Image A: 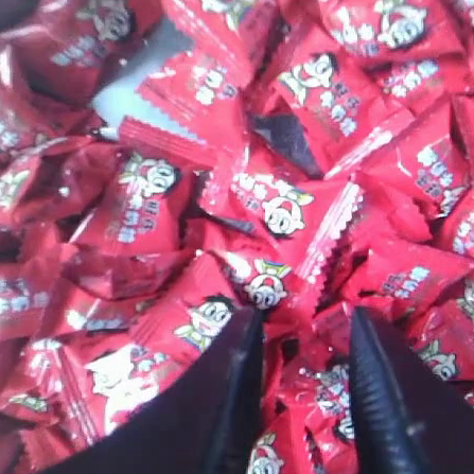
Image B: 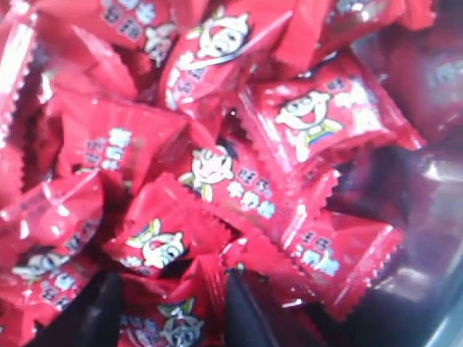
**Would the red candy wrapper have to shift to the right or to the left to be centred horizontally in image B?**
right

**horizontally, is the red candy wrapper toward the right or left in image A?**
right

